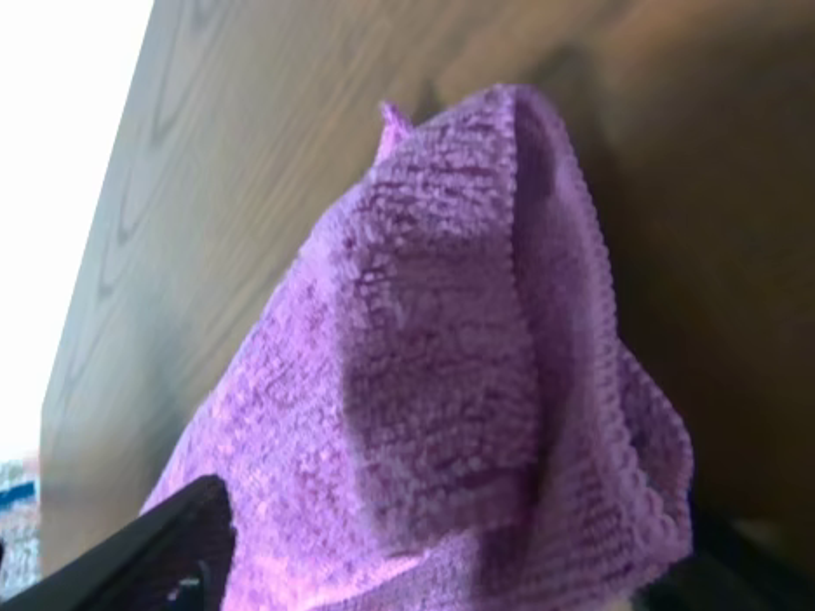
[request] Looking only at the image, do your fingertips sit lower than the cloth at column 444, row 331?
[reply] yes
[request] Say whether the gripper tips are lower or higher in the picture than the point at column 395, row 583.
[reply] higher
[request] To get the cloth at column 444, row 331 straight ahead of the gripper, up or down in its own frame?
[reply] up
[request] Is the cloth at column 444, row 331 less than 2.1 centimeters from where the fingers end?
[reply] no
